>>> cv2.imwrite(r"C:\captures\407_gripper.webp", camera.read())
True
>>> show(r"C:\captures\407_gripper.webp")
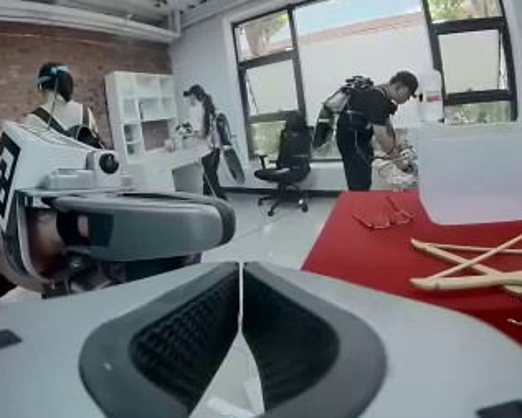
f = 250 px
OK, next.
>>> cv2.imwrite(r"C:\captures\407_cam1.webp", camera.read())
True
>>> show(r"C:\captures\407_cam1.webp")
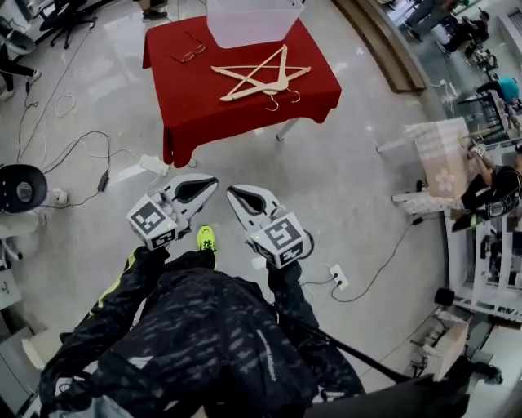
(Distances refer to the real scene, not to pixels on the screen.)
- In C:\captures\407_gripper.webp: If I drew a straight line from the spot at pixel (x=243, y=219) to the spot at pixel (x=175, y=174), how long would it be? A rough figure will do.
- 172 cm
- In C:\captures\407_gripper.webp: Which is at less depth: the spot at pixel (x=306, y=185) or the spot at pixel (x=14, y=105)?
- The spot at pixel (x=14, y=105)
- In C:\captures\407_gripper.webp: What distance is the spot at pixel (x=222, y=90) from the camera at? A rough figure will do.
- 352 cm
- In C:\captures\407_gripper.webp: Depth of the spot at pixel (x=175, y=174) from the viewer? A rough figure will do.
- 408 cm
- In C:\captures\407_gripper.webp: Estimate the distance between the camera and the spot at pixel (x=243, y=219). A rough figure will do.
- 308 cm
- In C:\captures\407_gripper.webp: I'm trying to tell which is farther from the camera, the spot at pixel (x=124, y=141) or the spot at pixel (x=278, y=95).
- The spot at pixel (x=278, y=95)
